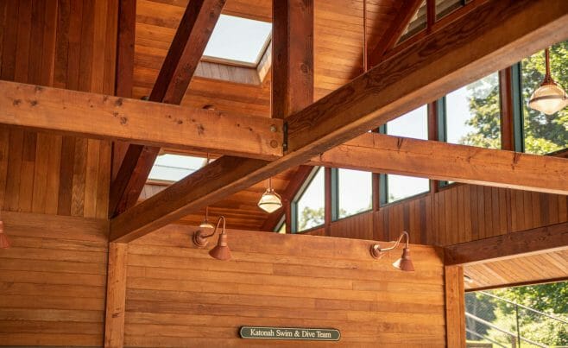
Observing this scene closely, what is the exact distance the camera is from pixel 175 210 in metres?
6.66

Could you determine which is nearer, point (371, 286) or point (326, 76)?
point (371, 286)

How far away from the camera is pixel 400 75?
12.6 ft

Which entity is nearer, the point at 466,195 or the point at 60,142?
the point at 60,142

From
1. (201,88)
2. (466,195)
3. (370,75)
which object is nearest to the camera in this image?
(370,75)

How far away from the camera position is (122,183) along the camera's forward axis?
8.16 metres

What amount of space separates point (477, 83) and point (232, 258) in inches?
149

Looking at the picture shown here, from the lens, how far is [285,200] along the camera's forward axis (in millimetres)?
14391

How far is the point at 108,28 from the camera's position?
29.8 feet

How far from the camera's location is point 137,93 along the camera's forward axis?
39.0 feet

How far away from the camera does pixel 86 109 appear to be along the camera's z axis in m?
4.60

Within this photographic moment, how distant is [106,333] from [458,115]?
527cm

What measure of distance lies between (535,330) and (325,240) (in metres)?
8.85

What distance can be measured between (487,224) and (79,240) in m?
4.68

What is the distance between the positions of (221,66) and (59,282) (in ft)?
16.1

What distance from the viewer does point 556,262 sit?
398 inches

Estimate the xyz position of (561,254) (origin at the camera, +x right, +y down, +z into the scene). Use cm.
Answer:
(328, 95, 980)

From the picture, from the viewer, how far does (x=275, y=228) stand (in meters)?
15.1

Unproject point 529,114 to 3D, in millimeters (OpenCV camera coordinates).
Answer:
(2802, -680, 9477)

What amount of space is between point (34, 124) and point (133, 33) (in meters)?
4.84

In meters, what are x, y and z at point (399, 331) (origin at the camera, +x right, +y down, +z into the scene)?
(1.38, 1.88, 9.92)

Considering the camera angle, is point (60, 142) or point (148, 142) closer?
point (148, 142)

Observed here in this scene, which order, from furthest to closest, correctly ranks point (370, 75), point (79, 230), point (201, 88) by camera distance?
point (201, 88) → point (79, 230) → point (370, 75)
